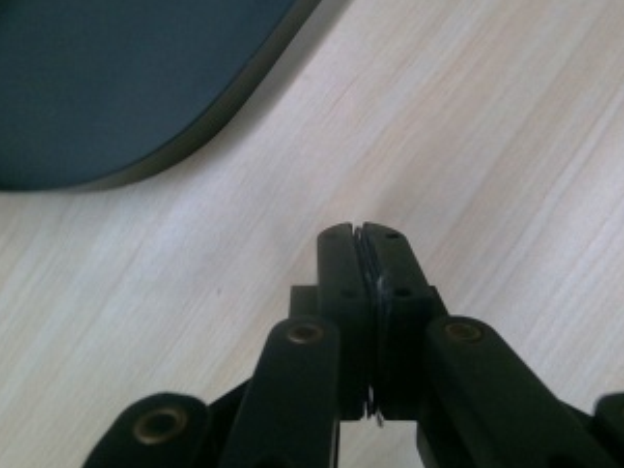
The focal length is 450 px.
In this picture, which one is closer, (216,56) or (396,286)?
(396,286)

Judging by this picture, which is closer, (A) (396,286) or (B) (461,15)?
(A) (396,286)

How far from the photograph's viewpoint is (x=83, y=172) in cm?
15.2

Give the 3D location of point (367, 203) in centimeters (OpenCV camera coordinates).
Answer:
(1.9, -1.0, 15.7)

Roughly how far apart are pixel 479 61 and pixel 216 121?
92mm

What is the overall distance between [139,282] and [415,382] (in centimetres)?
10.7

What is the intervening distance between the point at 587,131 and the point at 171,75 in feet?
0.480

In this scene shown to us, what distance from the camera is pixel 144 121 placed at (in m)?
0.151

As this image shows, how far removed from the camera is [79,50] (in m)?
0.148

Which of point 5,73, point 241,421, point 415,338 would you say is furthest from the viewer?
point 5,73

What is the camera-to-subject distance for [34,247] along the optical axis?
0.151 m

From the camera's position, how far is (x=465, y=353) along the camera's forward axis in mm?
68

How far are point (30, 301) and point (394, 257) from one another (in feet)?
0.424

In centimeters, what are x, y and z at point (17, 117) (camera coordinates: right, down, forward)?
(-9.8, -3.9, 14.9)

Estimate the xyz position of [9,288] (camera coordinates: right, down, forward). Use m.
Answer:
(-0.102, 0.019, 0.152)

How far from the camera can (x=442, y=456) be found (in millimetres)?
68

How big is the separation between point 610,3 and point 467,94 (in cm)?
6.0

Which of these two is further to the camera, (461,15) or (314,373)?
(461,15)

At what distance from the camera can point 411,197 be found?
0.157 meters

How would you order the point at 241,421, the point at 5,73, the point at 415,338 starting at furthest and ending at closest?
the point at 5,73
the point at 415,338
the point at 241,421

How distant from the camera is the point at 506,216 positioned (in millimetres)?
159

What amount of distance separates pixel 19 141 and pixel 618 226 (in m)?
0.210

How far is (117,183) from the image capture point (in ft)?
0.459
